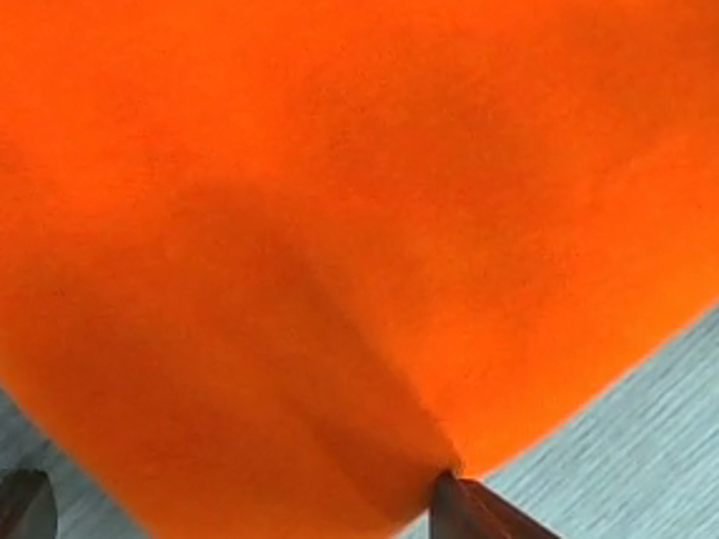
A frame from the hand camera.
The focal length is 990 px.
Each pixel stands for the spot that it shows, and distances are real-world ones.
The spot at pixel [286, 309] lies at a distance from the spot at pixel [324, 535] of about 39 mm.
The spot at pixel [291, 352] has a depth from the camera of 142 mm.
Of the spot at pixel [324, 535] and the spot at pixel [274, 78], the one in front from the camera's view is the spot at pixel [274, 78].
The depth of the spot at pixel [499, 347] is 150 mm.
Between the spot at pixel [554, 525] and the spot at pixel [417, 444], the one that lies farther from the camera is the spot at pixel [554, 525].
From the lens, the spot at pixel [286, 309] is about 140 mm away.
